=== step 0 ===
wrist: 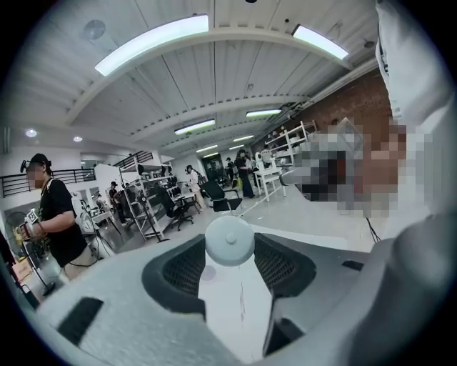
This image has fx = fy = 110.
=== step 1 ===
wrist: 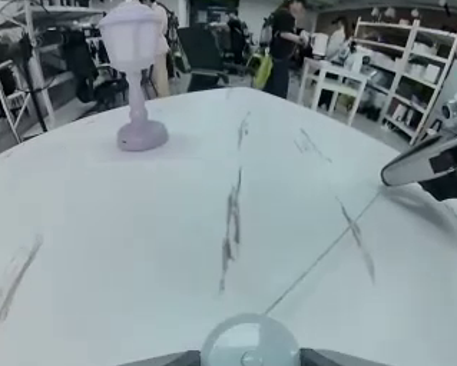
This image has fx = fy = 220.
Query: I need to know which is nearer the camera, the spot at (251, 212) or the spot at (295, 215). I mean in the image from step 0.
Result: The spot at (295, 215).
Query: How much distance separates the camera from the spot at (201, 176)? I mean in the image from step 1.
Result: Approximately 0.8 ft.
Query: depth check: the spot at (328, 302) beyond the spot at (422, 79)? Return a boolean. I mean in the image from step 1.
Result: False
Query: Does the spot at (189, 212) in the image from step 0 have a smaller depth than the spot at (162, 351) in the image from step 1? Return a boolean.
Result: False
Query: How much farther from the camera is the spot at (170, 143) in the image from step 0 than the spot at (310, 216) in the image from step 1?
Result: 13.5 ft.
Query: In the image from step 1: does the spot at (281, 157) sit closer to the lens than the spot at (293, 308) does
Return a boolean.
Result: False
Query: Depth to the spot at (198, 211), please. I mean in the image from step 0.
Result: Approximately 11.1 ft.
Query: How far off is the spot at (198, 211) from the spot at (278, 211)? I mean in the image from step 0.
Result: Approximately 8.0 ft.
